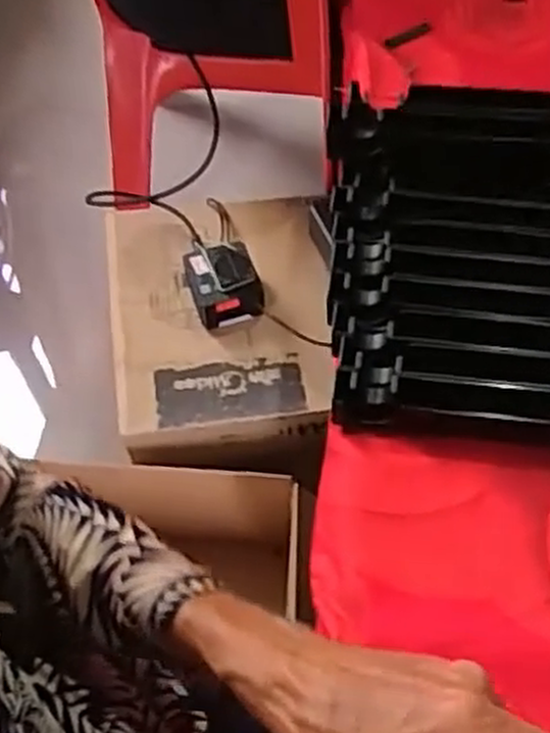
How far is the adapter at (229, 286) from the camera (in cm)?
89.9
